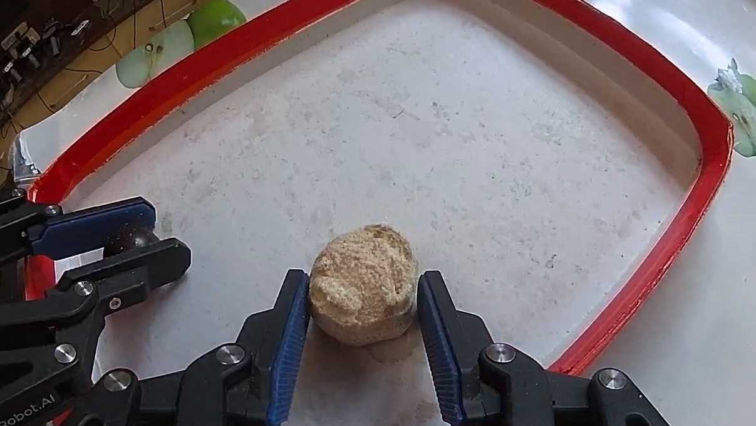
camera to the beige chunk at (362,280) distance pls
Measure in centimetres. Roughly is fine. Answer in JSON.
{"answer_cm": 11}
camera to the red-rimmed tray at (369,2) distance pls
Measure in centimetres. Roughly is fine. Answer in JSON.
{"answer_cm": 22}
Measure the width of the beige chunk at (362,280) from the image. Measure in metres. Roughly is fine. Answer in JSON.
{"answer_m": 0.03}
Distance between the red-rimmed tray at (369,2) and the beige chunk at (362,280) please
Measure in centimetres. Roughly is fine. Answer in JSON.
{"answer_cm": 17}
